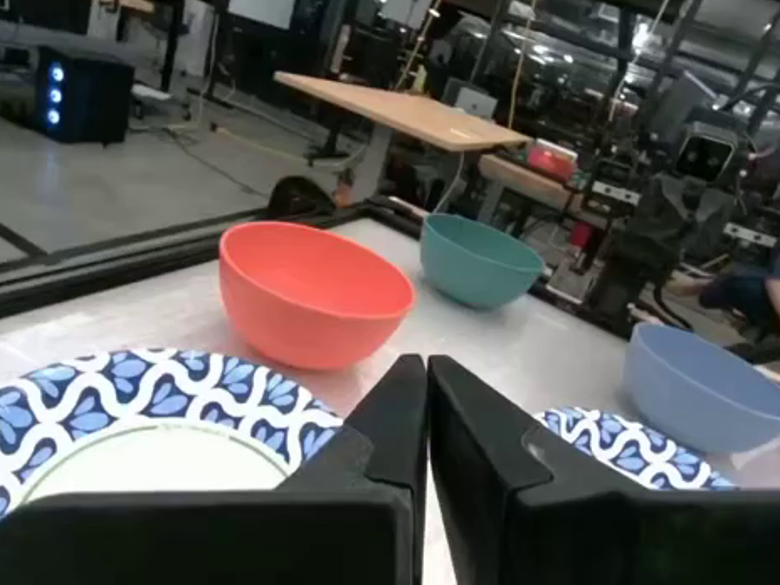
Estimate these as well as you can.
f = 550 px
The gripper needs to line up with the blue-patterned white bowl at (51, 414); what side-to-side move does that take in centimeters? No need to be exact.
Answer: left 17
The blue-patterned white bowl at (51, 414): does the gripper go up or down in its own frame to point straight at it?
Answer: down
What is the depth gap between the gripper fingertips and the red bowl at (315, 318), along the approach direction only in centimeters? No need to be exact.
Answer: 24
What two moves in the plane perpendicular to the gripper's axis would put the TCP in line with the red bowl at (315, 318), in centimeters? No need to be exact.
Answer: left 5, down 9
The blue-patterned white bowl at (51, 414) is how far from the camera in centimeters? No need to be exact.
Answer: 26
